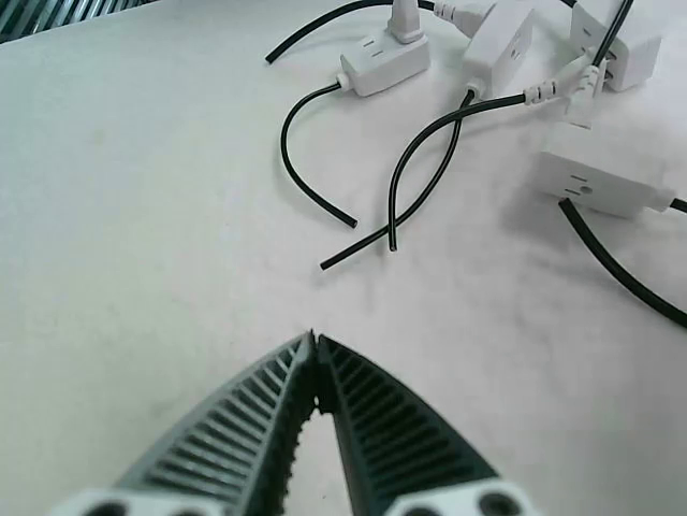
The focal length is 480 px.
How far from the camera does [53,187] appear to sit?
32.3 centimetres

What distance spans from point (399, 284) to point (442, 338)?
33 mm

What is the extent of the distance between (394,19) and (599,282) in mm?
181

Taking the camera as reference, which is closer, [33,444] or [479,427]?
[479,427]

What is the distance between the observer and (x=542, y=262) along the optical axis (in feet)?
0.706

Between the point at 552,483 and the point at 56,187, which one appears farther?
the point at 56,187

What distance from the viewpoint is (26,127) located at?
1.207 ft

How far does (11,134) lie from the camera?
36.8 cm

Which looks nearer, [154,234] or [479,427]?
[479,427]

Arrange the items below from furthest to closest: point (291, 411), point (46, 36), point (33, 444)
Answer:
1. point (46, 36)
2. point (33, 444)
3. point (291, 411)

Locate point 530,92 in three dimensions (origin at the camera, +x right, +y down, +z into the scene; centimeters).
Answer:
(9.5, -8.4, 24.9)

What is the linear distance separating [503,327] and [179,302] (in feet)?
0.524

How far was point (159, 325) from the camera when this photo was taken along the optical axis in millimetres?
247

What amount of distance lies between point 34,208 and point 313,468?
25.5cm

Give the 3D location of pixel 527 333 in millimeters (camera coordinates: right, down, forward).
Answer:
(76, 31, 201)

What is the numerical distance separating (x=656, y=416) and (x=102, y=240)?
28.7 centimetres

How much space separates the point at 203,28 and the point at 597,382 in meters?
0.362

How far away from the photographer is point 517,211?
231mm

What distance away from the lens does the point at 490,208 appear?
0.236 meters

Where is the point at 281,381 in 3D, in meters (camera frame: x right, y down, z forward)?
(-0.014, 0.028, 0.112)

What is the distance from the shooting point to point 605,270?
207 millimetres

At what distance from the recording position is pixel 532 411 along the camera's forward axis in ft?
0.609

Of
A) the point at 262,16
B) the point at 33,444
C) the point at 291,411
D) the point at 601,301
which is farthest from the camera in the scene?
the point at 262,16
